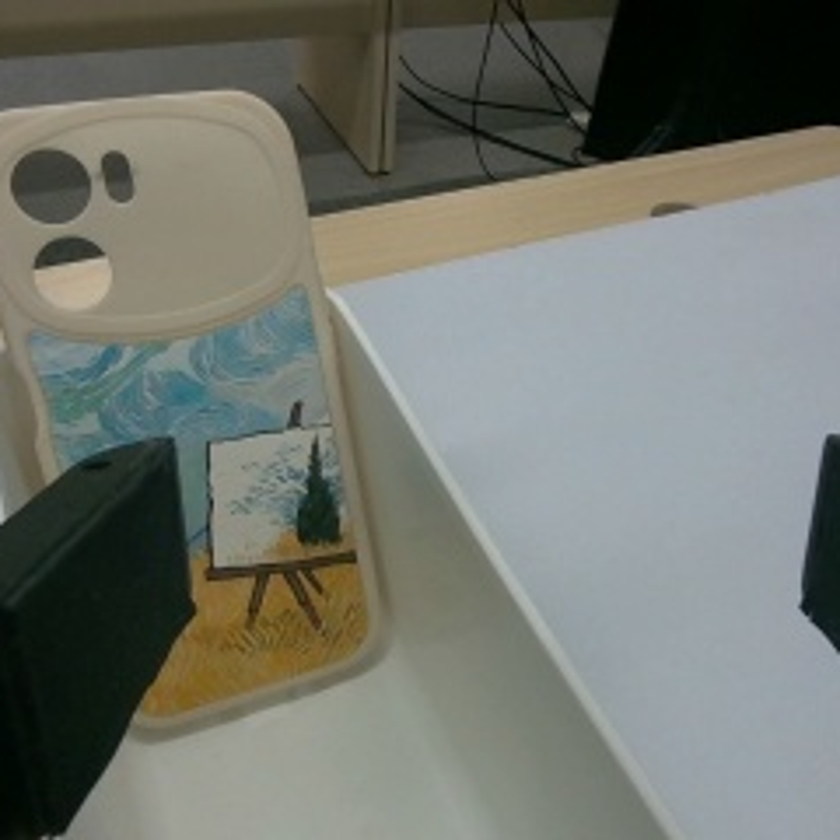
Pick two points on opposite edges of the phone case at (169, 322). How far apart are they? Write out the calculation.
Real span ≈ 16.9 cm
Endpoints: (110, 102), (270, 697)
Apparent span = √((270 − 110)² + (697 − 102)²) = 616 px
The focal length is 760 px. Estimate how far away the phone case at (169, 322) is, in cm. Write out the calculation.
Depth = focal length × real span / apparent span = 760 × 16.9 / 616 = 20.9 cm
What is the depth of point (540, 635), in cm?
15.0
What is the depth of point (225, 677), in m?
0.220
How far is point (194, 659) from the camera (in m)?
0.216
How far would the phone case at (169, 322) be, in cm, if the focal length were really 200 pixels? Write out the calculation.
Depth = focal length × real span / apparent span = 200 × 16.9 / 616 = 5.5 cm
